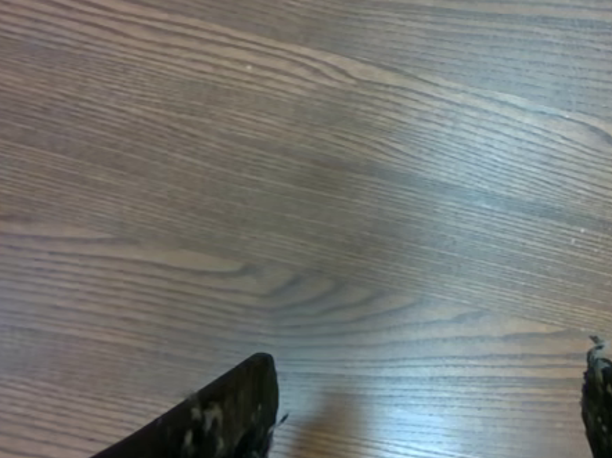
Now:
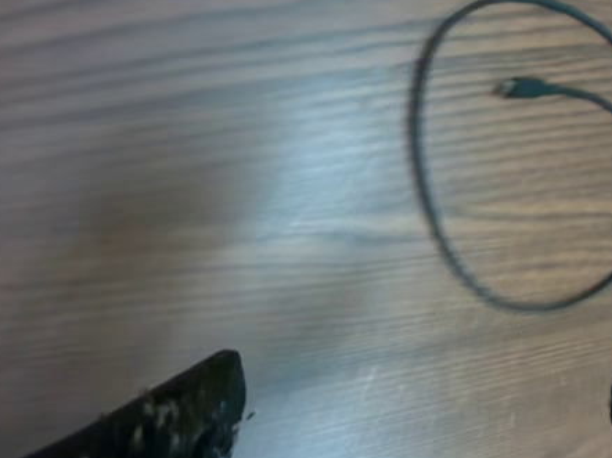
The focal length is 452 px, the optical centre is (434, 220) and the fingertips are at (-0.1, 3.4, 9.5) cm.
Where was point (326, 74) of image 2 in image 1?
out of view
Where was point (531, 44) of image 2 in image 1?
out of view
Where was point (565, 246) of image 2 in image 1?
out of view
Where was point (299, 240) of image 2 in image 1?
[570, 123]
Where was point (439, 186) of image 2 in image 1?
out of view
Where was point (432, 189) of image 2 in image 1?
out of view
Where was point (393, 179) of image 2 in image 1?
out of view
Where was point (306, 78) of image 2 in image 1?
[607, 24]
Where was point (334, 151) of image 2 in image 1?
[610, 75]
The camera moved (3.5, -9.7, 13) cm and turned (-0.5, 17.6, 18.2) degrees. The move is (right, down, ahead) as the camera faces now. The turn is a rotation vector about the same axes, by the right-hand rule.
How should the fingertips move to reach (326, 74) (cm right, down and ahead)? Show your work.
Match in image 1: out of view, so can't triangulate
Estimated depth ~ 22.0 cm
Right of the camera = (x - centre x) * depth / focal length = (326 - 434) * 22.0 / 452 = -5.3 cm
Down from the camera = (y - centre y) * depth / focal length = (74 - 220) * 22.0 / 452 = -7.1 cm
From the fingertips = (right, down, depth) - fingertips = (-5.3, -7.1, 22.0) - (-0.1, 3.4, 9.5) = (-5.2, -10.5, 12.5) cm
Between the fingers? no
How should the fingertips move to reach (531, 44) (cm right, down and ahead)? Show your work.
Match in image 1: out of view, so can't triangulate
Estimated depth ~ 26.6 cm
Right of the camera = (x - centre x) * depth / focal length = (531 - 434) * 26.6 / 452 = 5.7 cm
Down from the camera = (y - centre y) * depth / focal length = (44 - 220) * 26.6 / 452 = -10.4 cm
From the fingertips = (right, down, depth) - fingertips = (5.7, -10.4, 26.6) - (-0.1, 3.4, 9.5) = (5.8, -13.8, 17.1) cm
Between the fingers? no
